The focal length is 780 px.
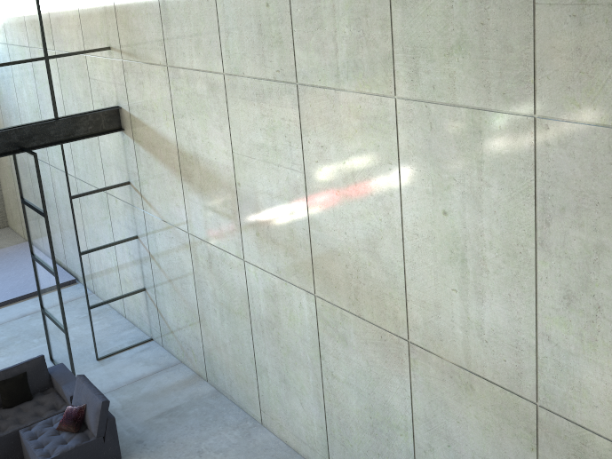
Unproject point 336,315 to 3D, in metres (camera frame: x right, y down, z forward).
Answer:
(0.31, 0.88, 8.19)

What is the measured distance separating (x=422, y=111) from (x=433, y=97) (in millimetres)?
181

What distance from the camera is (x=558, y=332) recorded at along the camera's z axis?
589 centimetres

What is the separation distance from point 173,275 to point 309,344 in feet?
10.7

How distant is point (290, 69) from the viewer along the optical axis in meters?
7.65

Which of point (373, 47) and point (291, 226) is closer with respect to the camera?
point (373, 47)

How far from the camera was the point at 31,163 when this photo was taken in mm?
10548

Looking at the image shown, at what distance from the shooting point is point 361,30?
21.8ft

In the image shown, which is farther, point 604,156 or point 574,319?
point 574,319

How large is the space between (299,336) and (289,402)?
3.47 ft

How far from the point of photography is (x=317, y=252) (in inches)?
321

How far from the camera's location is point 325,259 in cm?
807

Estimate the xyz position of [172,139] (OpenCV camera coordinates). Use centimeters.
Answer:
(-176, -119, 1019)

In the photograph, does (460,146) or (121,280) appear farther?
(121,280)

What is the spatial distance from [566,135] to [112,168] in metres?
7.79

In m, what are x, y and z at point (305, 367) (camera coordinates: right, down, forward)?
(-0.02, 1.54, 8.99)

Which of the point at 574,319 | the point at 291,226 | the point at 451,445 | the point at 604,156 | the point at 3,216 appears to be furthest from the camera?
the point at 3,216

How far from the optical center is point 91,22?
10.8m

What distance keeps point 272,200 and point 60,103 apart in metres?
4.12

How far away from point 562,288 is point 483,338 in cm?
101

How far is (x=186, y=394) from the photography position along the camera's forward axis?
11081mm

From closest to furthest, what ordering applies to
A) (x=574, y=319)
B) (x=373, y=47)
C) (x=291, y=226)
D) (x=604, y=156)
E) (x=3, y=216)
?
1. (x=604, y=156)
2. (x=574, y=319)
3. (x=373, y=47)
4. (x=291, y=226)
5. (x=3, y=216)

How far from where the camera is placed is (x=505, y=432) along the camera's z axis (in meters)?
6.64
